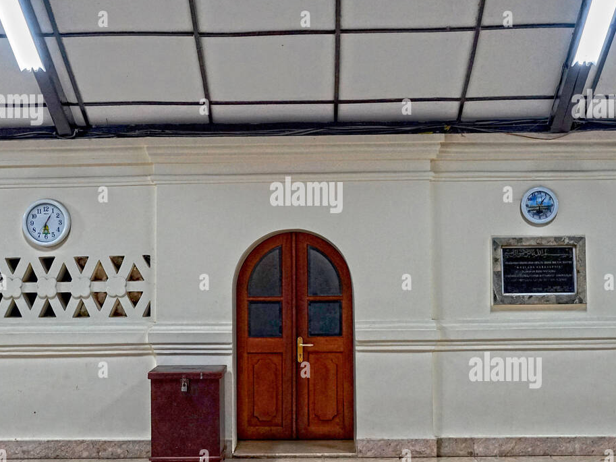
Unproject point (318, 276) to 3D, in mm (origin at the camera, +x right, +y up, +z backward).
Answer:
(112, -468, -8362)

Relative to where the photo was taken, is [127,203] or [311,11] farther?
[127,203]

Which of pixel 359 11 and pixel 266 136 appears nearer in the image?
pixel 359 11

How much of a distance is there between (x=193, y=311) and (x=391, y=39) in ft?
10.7

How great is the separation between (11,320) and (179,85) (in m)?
2.93

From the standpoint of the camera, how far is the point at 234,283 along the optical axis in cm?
815

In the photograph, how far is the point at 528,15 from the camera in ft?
22.2

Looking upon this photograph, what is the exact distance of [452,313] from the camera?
26.5 feet

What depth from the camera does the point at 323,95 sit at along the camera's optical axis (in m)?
7.60

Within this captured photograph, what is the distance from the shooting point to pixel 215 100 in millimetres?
7671

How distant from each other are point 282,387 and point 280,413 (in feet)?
0.89

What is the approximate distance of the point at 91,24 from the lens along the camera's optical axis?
6791mm

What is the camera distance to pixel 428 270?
8.01 m

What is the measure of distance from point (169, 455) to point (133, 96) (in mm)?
3364

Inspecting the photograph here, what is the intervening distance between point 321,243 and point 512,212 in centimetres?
196

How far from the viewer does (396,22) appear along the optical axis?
22.3ft

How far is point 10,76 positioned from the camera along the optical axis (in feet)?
24.2

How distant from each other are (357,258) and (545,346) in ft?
6.72

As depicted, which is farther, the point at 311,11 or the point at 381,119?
the point at 381,119

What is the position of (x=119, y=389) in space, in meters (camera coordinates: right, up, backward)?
(-1.87, -1.57, -8.00)

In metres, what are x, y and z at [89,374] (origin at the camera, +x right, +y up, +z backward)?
(-2.17, -1.43, -8.02)
